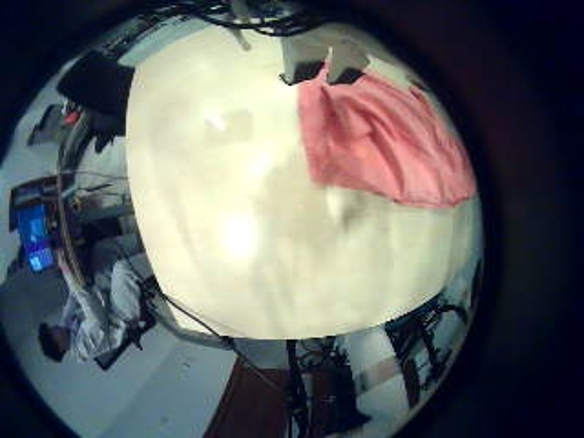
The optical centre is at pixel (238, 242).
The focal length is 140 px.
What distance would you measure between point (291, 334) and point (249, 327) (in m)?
0.08

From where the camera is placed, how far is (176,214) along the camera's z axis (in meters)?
0.20

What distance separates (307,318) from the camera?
0.627 ft

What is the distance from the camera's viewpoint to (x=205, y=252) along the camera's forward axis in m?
0.20

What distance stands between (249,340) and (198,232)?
1.663 ft

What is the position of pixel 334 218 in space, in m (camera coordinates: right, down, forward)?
(0.115, -0.030, 0.141)

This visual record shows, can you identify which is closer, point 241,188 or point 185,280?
point 241,188

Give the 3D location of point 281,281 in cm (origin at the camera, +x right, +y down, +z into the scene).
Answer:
(6.1, 5.5, 18.4)

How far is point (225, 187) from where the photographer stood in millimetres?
167

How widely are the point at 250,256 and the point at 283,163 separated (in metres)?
0.12

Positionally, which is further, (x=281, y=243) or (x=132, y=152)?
(x=132, y=152)

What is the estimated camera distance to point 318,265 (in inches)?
6.43

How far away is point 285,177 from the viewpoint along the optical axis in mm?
144

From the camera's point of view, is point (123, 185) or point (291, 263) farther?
point (123, 185)

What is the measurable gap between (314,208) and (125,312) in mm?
1132

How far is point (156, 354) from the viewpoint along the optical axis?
1210 millimetres

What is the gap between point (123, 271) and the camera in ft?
2.17

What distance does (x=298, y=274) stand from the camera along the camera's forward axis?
0.572ft

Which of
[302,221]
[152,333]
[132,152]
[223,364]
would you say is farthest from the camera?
[152,333]

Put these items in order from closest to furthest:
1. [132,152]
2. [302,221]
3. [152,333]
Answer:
[302,221] < [132,152] < [152,333]

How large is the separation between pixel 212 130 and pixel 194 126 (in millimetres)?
32

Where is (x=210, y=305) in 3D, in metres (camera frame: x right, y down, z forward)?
(-0.051, 0.117, 0.237)

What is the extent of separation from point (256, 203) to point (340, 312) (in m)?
0.22
